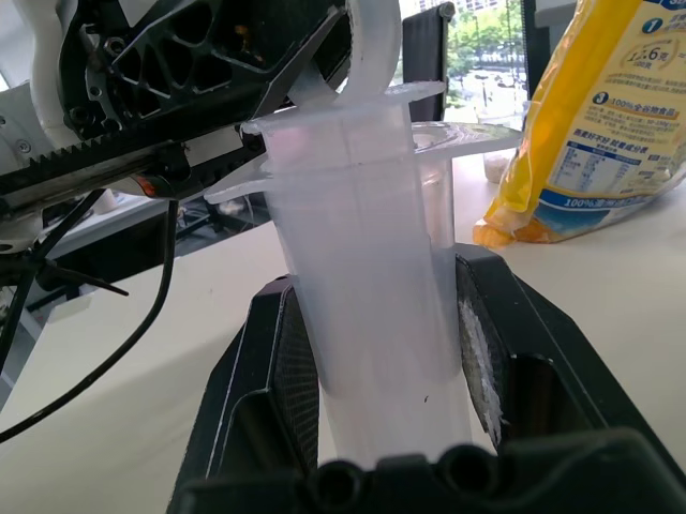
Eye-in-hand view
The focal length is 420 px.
For point [551, 495] and point [420, 162], which is farther from the camera? Tell me briefly. -> Between point [551, 495] and point [420, 162], the one lying at greater depth is point [420, 162].
For point [560, 80] and point [445, 317], which is farther from the camera? Tell me briefly. -> Between point [560, 80] and point [445, 317], the one lying at greater depth is point [560, 80].
For point [381, 233] and point [577, 26], which is farther from the camera? Tell me briefly. -> Between point [381, 233] and point [577, 26], the one lying at greater depth is point [577, 26].
Checking: how far is point [577, 26] from point [420, 162] in centimetres? A rough figure will do. Tell me briefly. -> The straight-line distance between point [577, 26] and point [420, 162] is 30 cm.
How far away from the viewer does point [462, 335] sit in centimetres? A rough figure will do. Tell me briefly. -> Point [462, 335] is at a depth of 8 cm.
Can you measure point [551, 495] to point [445, 317] in centimetres? A rough figure will do. Tell me briefly. -> The actual distance between point [551, 495] and point [445, 317] is close to 4 cm.
